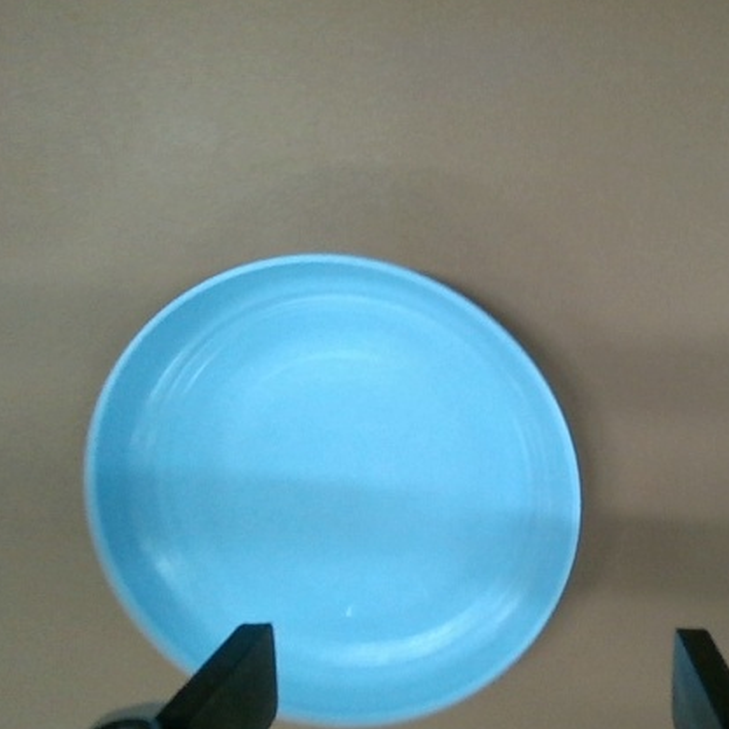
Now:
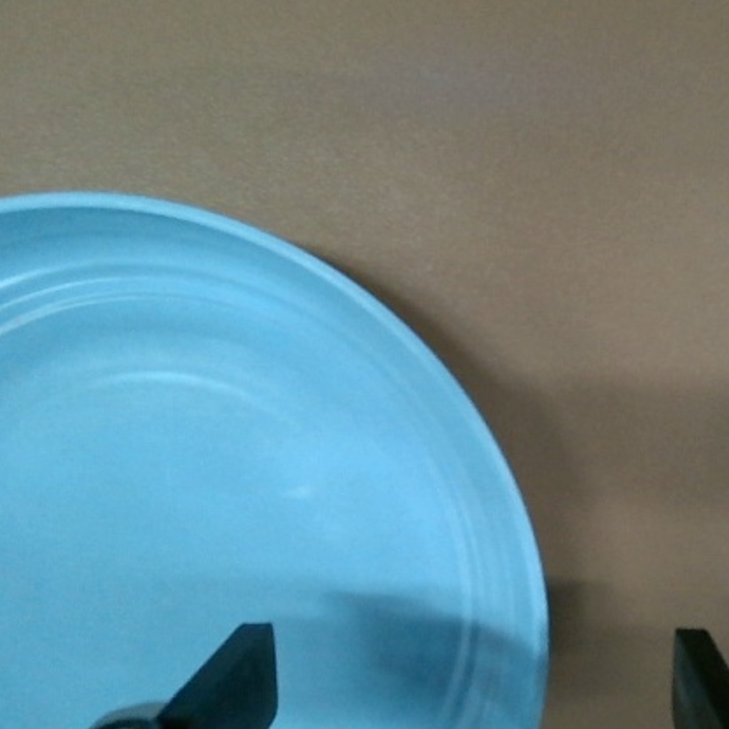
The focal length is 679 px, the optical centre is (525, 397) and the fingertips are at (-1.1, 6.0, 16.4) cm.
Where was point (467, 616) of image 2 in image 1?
[530, 508]
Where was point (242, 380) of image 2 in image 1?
[390, 355]
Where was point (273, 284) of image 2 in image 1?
[409, 298]
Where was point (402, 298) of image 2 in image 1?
[486, 301]
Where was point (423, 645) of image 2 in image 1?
[504, 528]
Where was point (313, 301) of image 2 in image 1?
[430, 305]
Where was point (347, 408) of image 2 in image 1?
[455, 371]
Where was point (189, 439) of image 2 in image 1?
[358, 394]
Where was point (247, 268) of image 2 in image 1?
[389, 288]
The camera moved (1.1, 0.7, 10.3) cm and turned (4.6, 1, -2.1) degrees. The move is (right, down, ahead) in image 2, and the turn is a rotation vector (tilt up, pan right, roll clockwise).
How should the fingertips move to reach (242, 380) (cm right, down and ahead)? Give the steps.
In image 1: (390, 355)
Lens distortion: small
With the camera's turn undone = (390, 355) rotated by (-4.6, -1, 2.1) degrees = (379, 404)
Parallax in x = 379 − 242 = 137 px
Pixels from centre = 379 − 525 = -146 px
Depth = (focal length × move right − pixels from centre × move ahead) ÷ parallax = (679 × 1.1 − (-146) × 10.3) ÷ 137 = (746.9 − (-1503.8)) ÷ 137 = 2250.7 ÷ 137 = 16.4 cm
Right of the camera = (x − centre x) × depth ÷ focal length = (242 − 525) × 16.4 ÷ 679 = -6.8 cm
Down from the camera = (y − centre y) × depth ÷ focal length = (380 − 397) × 16.4 ÷ 679 = -0.4 cm
Offset = (right, down, depth) − fingertips = (-6.8, -0.4, 16.4) − (-1.1, 6.0, 16.4) = (-5.7, -6.4, 0.0) cm
Between the fingers? no
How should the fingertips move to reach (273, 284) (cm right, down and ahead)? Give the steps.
In image 1: (409, 298)
Lens distortion: small
With the camera's turn undone = (409, 298) rotated by (-4.6, -1, 2.1) degrees = (401, 349)
Parallax in x = 401 − 273 = 128 px
Pixels from centre = 401 − 525 = -124 px
Depth = (focal length × move right − pixels from centre × move ahead) ÷ parallax = (679 × 1.1 − (-124) × 10.3) ÷ 128 = (746.9 − (-1277.2)) ÷ 128 = 2024.1 ÷ 128 = 15.8 cm
Right of the camera = (x − centre x) × depth ÷ focal length = (273 − 525) × 15.8 ÷ 679 = -5.9 cm
Down from the camera = (y − centre y) × depth ÷ focal length = (284 − 397) × 15.8 ÷ 679 = -2.6 cm
Offset = (right, down, depth) − fingertips = (-5.9, -2.6, 15.8) − (-1.1, 6.0, 16.4) = (-4.8, -8.6, -0.6) cm
Between the fingers? no
